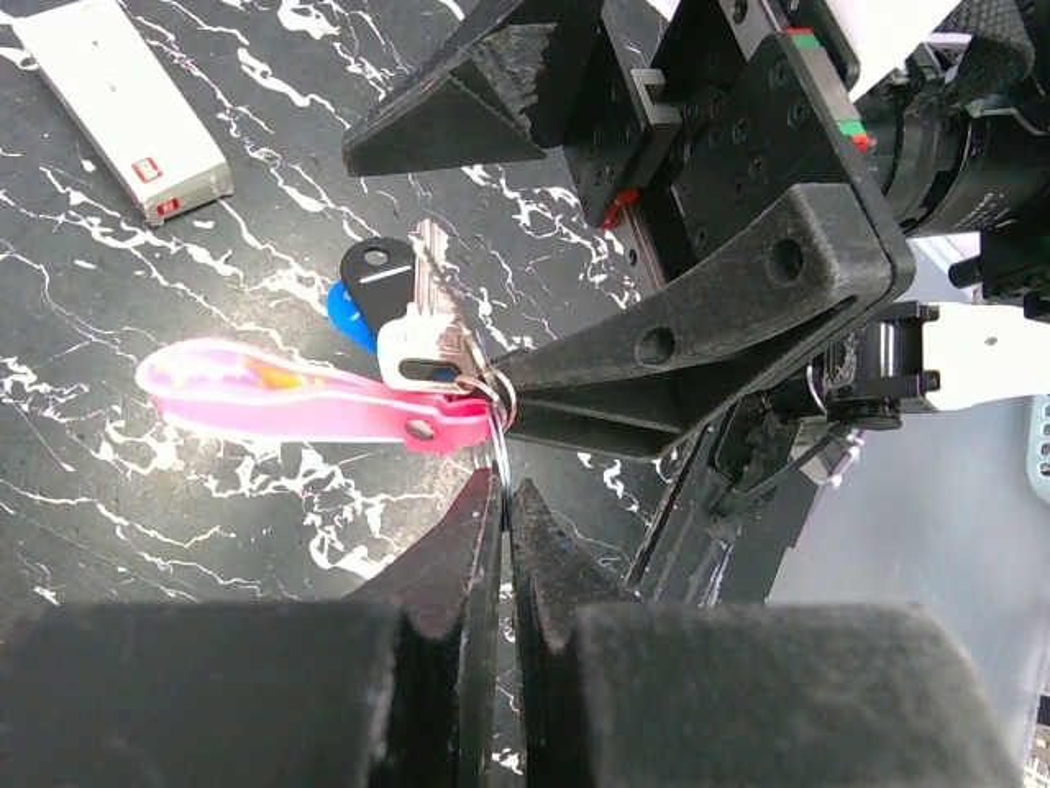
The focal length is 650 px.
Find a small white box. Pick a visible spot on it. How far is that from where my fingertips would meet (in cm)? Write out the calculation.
Where the fingertips would meet: at (505, 480), depth ≈ 14.9 cm
Small white box: at (89, 50), depth ≈ 34.8 cm
Forward = object depth − fingertip depth = 34.8 − 14.9 = 19.9 cm
Right of the fingertips ≈ -23.0 cm
Down from the fingertips ≈ -20.9 cm
Distance = √(forward² + right² + down²) = √(19.9² + (-23.0)² + (-20.9)²) = 36.9 cm
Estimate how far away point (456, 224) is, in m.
0.462
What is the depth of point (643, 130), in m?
0.180
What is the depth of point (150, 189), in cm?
35.3
